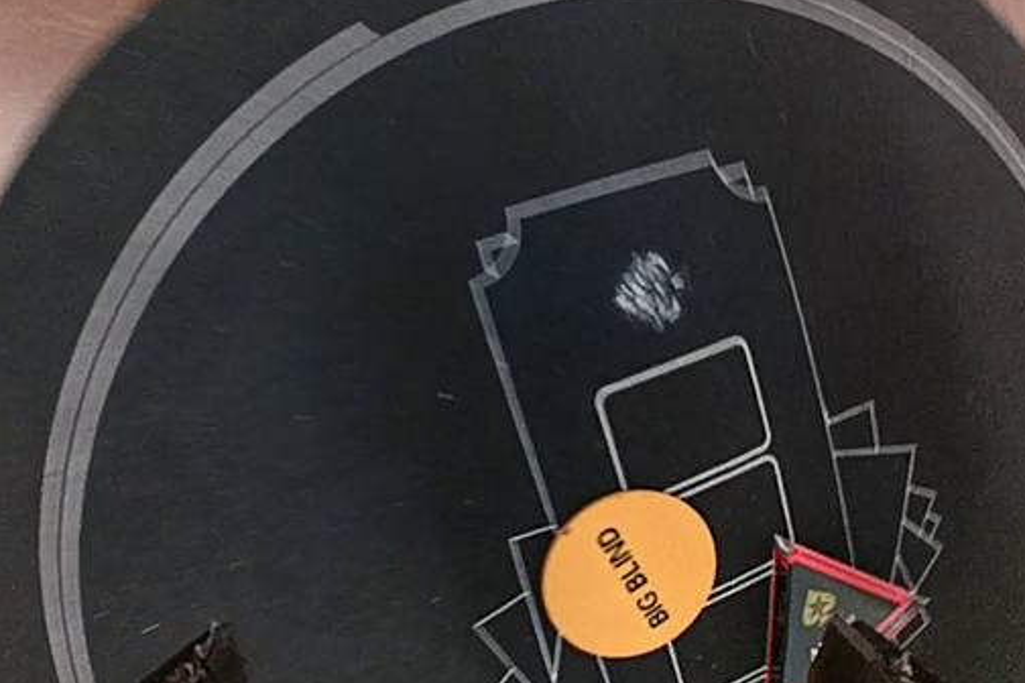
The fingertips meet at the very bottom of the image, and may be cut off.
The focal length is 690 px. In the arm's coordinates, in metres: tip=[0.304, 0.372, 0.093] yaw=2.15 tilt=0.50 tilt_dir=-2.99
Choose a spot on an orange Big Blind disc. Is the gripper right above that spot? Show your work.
Orange Big Blind disc: at (637, 576)
Going straight down, the gripper lands at: (470, 535)
Error right in the image: about 0.044 m
Error up in the image: about -0.015 m
Image right, in the arm's axes = (cos(yaw), sin(yaw)) = (cos(2.15), sin(2.15)) = (-0.547, 0.837)
Image up, in the arm's axes = (-sin(yaw), cos(yaw)) = (-0.837, -0.547)
Move = error right * image right + error up * image up = 0.044 * (-0.547, 0.837) + (-0.015) * (-0.837, -0.547) = (-0.012, 0.045) m
Goal = tip + move = (0.304, 0.372) + (-0.012, 0.045) = (0.292, 0.417) m
Distance to move = sqrt((-0.012)^2 + 0.045^2) = 0.047 m
Lined up (within 0.02 m)? 0.047 >= 0.02, so no
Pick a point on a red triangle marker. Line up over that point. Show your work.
Red triangle marker: at (804, 610)
Going straight down, the gripper lands at: (470, 535)
Error right in the image: about 0.099 m
Error up in the image: about -0.036 m
Image right, in the arm's axes = (cos(yaw), sin(yaw)) = (cos(2.15), sin(2.15)) = (-0.547, 0.837)
Image up, in the arm's axes = (-sin(yaw), cos(yaw)) = (-0.837, -0.547)
Move = error right * image right + error up * image up = 0.099 * (-0.547, 0.837) + (-0.036) * (-0.837, -0.547) = (-0.024, 0.103) m
Goal = tip + move = (0.304, 0.372) + (-0.024, 0.103) = (0.280, 0.475) m
Distance to move = sqrt((-0.024)^2 + 0.103^2) = 0.106 m
Already lined up (within 0.02 m)? 0.106 >= 0.02, so no
